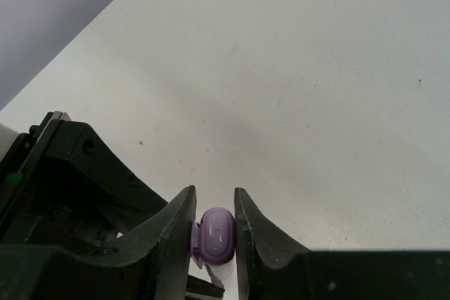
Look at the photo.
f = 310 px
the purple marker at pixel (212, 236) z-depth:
12.2 cm
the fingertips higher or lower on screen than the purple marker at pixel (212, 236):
higher
